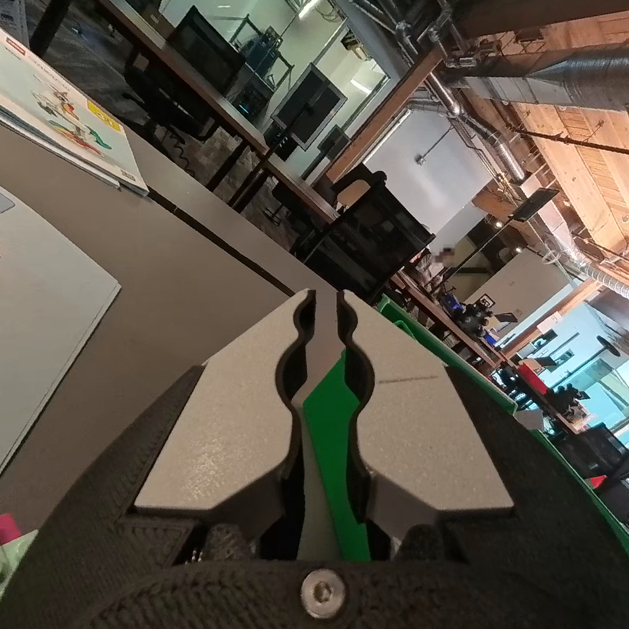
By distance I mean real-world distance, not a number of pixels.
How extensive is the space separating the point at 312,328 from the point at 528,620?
0.10 m

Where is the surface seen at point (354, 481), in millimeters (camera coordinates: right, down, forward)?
(8, 33, 74)

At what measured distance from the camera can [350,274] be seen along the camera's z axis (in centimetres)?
215.9

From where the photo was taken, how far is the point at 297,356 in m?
0.10

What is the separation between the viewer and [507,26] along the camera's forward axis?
358.4 centimetres

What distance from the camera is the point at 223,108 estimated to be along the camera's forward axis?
198.9cm

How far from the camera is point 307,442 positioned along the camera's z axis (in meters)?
0.26

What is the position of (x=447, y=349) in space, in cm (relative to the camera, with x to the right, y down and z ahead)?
(10.9, 3.0, 30.3)

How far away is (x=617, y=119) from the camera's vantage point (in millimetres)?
3886

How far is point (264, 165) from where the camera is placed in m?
2.00

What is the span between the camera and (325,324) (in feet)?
1.56

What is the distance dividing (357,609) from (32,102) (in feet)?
1.40

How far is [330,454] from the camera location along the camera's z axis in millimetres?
238

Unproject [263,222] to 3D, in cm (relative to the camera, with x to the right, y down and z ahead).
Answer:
(-52.4, -95.7, 413.8)
